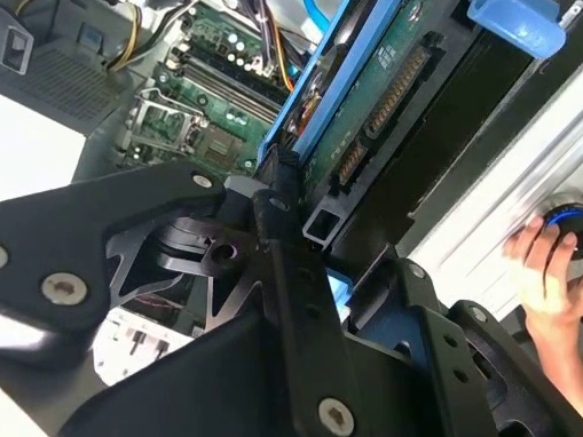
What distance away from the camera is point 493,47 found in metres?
0.102

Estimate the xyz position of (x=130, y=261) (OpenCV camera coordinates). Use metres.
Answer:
(-0.034, 0.009, 0.096)

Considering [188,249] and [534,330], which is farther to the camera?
[534,330]

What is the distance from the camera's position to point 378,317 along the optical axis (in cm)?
11.9

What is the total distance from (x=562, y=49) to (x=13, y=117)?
37.3 centimetres

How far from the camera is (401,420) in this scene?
3.01 inches

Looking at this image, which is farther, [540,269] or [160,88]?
[540,269]

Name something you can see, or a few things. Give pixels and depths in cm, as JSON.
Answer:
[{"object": "disk", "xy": [408, 96], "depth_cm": 10.9}]

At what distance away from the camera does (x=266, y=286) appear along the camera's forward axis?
0.287ft

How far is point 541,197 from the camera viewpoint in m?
0.526

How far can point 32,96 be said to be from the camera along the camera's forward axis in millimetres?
335

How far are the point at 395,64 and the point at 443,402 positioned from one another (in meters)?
0.078

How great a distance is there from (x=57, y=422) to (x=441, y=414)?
58mm

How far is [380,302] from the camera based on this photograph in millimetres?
122

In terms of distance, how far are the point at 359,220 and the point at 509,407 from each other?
0.057 meters

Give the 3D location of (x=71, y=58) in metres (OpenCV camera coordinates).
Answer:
(-0.201, -0.146, 0.413)

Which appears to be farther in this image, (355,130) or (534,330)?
(534,330)

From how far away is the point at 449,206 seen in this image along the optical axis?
1.089ft
